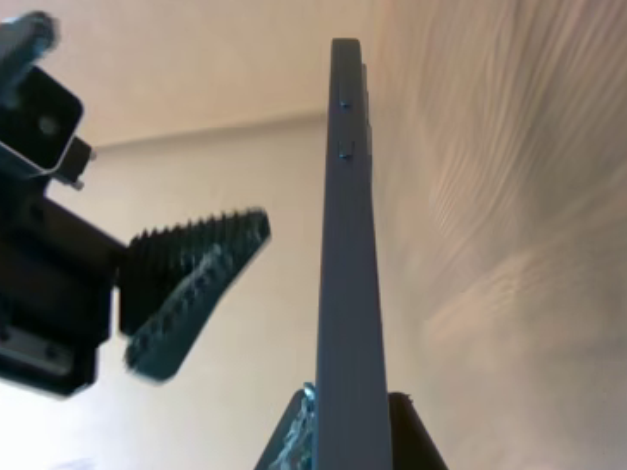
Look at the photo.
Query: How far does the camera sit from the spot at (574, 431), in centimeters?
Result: 36.2
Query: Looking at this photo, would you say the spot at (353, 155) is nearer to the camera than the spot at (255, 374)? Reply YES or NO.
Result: YES
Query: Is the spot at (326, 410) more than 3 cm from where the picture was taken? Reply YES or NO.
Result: YES
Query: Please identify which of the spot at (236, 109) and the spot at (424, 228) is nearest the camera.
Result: spot at (424, 228)
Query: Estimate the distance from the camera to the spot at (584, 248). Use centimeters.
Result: 29.4
